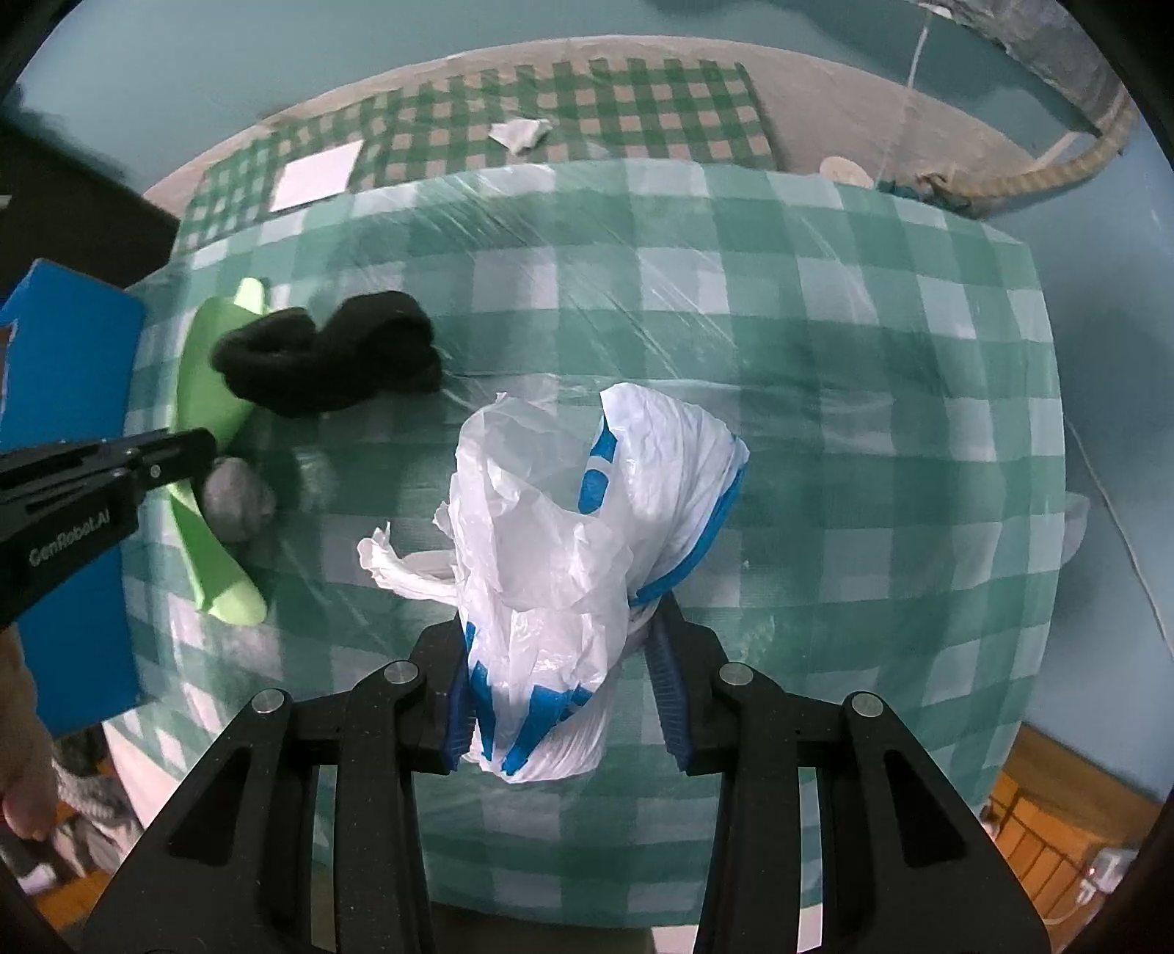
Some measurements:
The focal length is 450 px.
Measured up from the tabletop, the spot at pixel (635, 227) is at 0 millimetres.
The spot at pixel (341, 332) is 35 millimetres above the tabletop.
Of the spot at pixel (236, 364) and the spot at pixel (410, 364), the spot at pixel (236, 364) is higher.
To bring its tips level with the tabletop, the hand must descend 36 millimetres.
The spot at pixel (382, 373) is 25 millimetres above the tabletop.
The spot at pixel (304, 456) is 0 millimetres above the tabletop.
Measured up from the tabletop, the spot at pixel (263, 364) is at 45 millimetres.
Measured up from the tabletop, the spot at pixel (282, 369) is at 41 millimetres.
